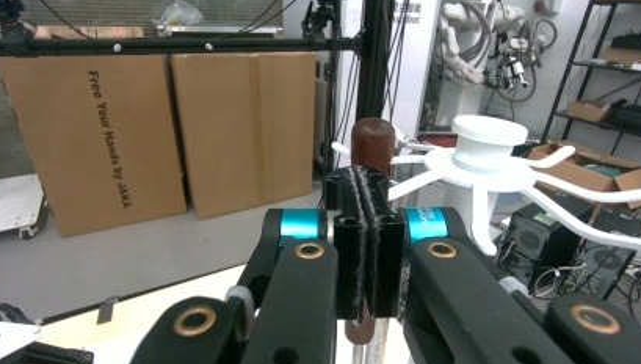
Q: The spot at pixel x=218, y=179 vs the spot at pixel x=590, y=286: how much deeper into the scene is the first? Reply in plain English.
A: Approximately 1.5 feet.
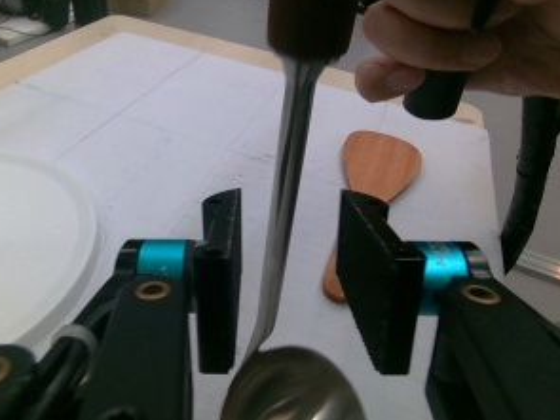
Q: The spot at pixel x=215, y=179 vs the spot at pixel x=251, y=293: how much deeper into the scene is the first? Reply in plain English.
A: Approximately 0.3 feet.
